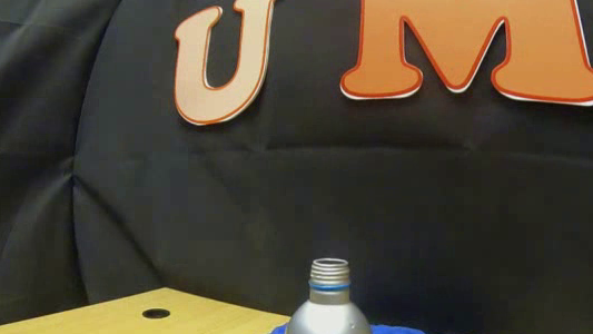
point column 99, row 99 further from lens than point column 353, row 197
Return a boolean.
true
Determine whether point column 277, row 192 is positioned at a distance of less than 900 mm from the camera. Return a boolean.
true
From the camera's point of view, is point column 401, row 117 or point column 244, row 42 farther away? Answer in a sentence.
I think point column 244, row 42.
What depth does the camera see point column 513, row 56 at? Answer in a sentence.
The depth is 349 mm.
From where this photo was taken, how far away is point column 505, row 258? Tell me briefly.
Maybe 367 mm.
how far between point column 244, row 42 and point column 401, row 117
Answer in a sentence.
They're about 324 mm apart.
